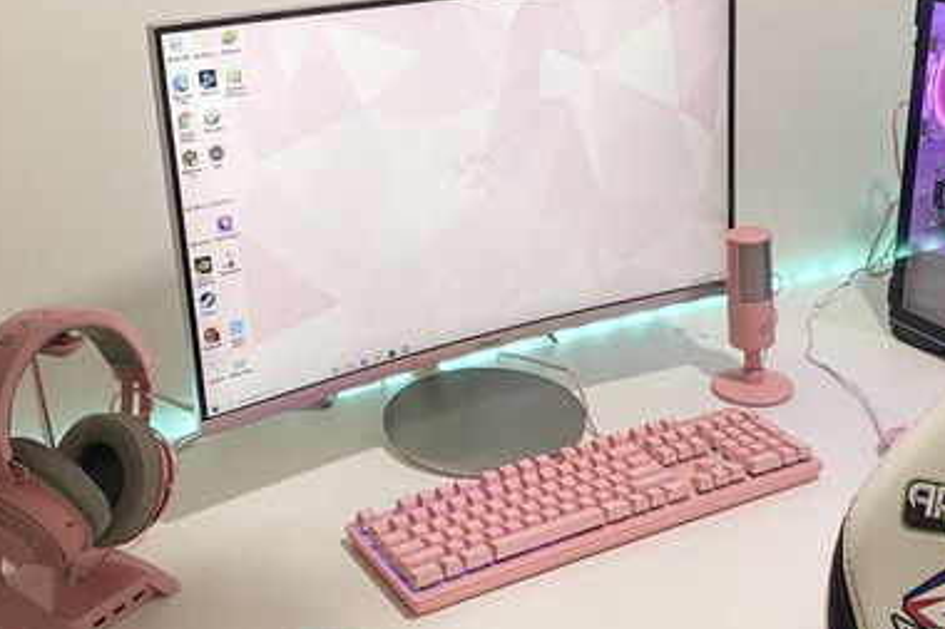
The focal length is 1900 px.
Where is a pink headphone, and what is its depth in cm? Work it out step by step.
Location: (83, 461)
Endpoints: (55, 307), (65, 563)
Size in pixels = sqrt((65 - 55)^2 + (563 - 307)^2) = 256 px
Physical size ≈ 20.6 cm
Depth = focal length * physical size / size in pixels = 1900 * 20.6 / 256 = 152.9 cm
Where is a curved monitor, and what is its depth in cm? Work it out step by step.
Location: (438, 175)
Endpoints: (180, 244), (727, 95)
Size in pixels = sqrt((727 - 180)^2 + (244 - 95)^2) = 567 px
Physical size ≈ 52.1 cm
Depth = focal length * physical size / size in pixels = 1900 * 52.1 / 567 = 174.6 cm
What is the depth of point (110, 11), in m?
1.76
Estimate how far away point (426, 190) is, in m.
1.74
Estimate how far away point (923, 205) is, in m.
2.07
